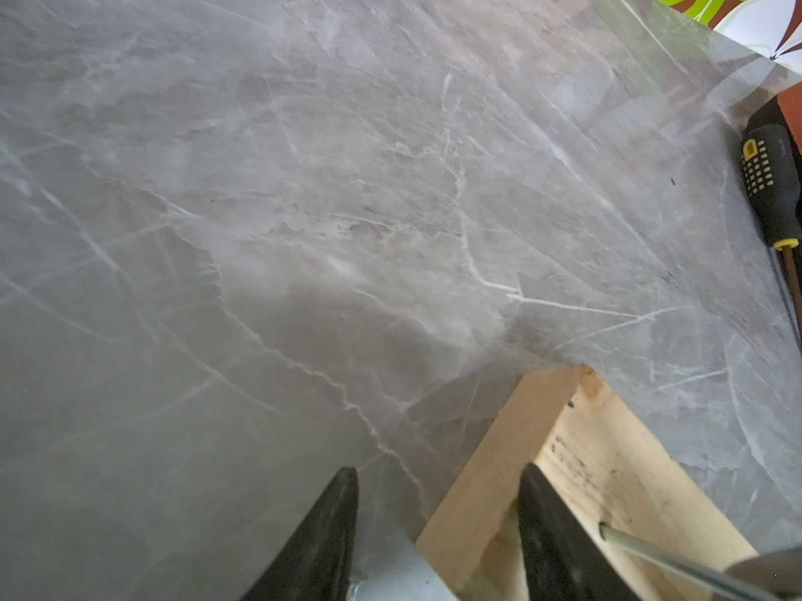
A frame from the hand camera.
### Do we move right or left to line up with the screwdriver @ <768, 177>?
right

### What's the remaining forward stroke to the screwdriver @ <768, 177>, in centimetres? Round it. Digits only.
21

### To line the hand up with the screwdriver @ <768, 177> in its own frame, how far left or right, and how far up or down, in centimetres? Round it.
right by 26; up by 5

